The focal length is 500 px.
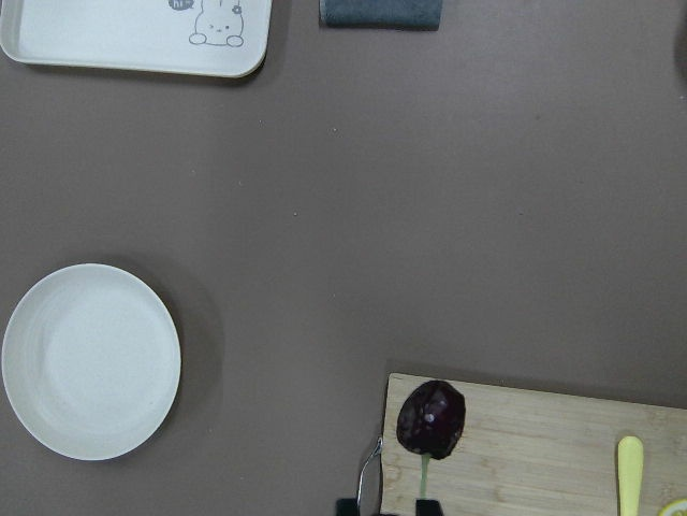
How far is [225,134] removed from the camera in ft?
1.722

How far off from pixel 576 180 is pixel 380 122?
200mm

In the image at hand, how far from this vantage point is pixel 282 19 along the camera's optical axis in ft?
1.710

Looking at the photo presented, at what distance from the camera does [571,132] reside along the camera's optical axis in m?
0.481

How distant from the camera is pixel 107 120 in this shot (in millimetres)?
542

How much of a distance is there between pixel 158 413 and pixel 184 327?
0.090m

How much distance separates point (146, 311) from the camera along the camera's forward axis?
522 millimetres

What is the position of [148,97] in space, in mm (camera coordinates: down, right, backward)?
(-172, -212, -537)

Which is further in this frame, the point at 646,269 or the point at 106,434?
the point at 106,434

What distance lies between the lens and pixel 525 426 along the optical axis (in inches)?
18.29

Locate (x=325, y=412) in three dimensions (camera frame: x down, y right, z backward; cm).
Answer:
(15.7, -1.9, -50.1)

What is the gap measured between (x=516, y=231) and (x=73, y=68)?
0.508 metres

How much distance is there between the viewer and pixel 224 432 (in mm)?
513

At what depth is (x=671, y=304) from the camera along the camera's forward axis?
0.465 meters

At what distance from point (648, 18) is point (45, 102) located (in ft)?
2.079

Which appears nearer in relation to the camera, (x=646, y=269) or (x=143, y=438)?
(x=646, y=269)
